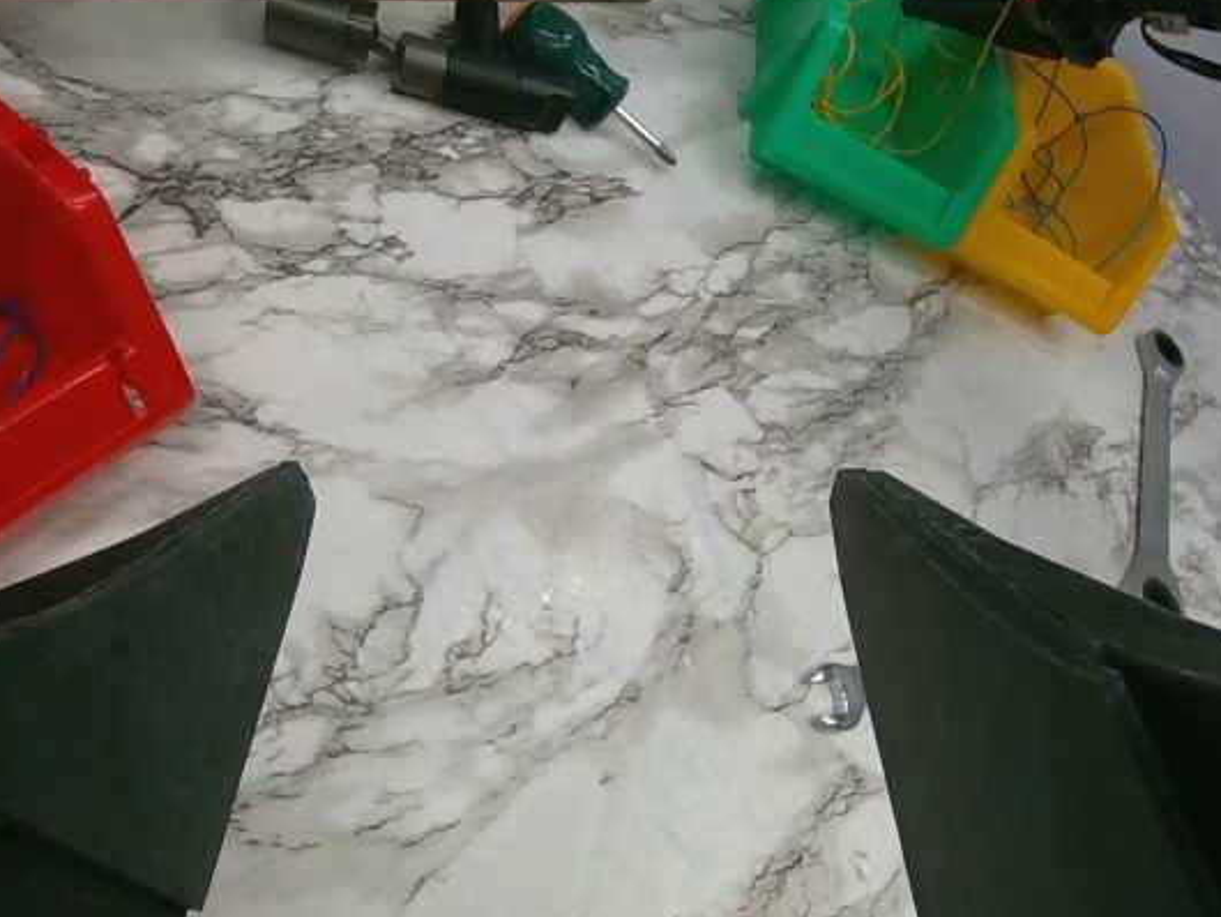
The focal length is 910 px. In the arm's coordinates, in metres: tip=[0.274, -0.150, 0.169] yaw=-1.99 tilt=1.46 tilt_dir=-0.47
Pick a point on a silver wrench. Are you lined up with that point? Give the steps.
Silver wrench: pixel (1157, 577)
Going straight down, the gripper lands at: (358, 698)
Offset right in the image ~ 0.389 m
Offset up in the image ~ 0.099 m
Image right, in the arm's axes = (cos(yaw), sin(yaw)) = (cos(-1.99), sin(-1.99)) = (-0.407, -0.913)
Image up, in the arm's axes = (-sin(yaw), cos(yaw)) = (0.913, -0.407)
Move = offset right * image right + offset up * image up = 0.389 * (-0.407, -0.913) + 0.099 * (0.913, -0.407) = (-0.068, -0.395) m
New position = tip + move = (0.274, -0.150) + (-0.068, -0.395) = (0.206, -0.545) m
Distance to move = sqrt((-0.068)**2 + (-0.395)**2) = 0.401 m
Lined up (within 0.02 m)? 0.401 >= 0.02, so no
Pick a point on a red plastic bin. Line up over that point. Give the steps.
Red plastic bin: pixel (12, 220)
Going straight down, the gripper lands at: (358, 698)
Offset right in the image ~ -0.117 m
Offset up in the image ~ 0.093 m
Image right, in the arm's axes = (cos(yaw), sin(yaw)) = (cos(-1.99), sin(-1.99)) = (-0.407, -0.913)
Image up, in the arm's axes = (-sin(yaw), cos(yaw)) = (0.913, -0.407)
Move = offset right * image right + offset up * image up = -0.117 * (-0.407, -0.913) + 0.093 * (0.913, -0.407) = (0.133, 0.069) m
New position = tip + move = (0.274, -0.150) + (0.133, 0.069) = (0.407, -0.081) m
Distance to move = sqrt(0.133**2 + 0.069**2) = 0.150 m
Already lined up (within 0.02 m)? 0.150 >= 0.02, so no
